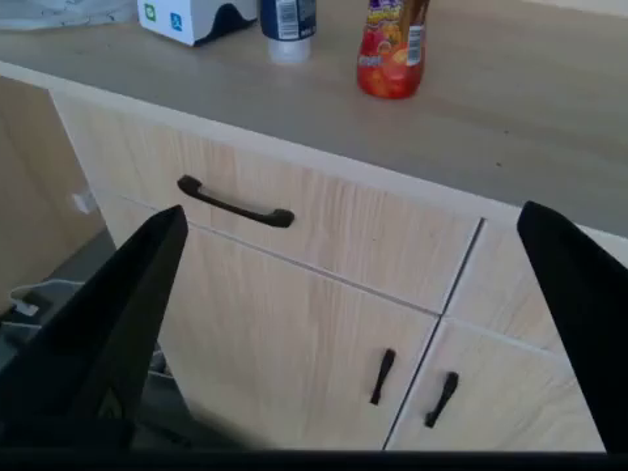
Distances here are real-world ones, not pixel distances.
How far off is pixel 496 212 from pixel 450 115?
131 mm

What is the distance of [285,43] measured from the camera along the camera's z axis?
1.462ft

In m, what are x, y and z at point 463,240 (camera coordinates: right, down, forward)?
(0.128, 0.004, 0.366)

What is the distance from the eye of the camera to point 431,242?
380 mm

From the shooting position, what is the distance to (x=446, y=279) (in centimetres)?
40.5

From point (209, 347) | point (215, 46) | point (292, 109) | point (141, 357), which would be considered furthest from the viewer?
point (209, 347)

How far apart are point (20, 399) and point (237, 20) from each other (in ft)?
1.77

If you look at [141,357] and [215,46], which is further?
[215,46]

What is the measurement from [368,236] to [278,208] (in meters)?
0.09

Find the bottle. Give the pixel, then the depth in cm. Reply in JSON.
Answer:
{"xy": [389, 49], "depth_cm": 38.3}

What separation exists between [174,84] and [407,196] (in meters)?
0.26

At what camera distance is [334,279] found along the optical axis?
468 mm

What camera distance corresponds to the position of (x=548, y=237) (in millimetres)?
108

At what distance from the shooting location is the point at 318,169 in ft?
1.21

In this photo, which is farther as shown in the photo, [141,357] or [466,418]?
[466,418]

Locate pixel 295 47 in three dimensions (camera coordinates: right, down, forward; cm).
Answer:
(-2.0, -19.7, 45.1)

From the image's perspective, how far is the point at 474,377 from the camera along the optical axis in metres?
0.50

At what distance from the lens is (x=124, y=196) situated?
539 millimetres
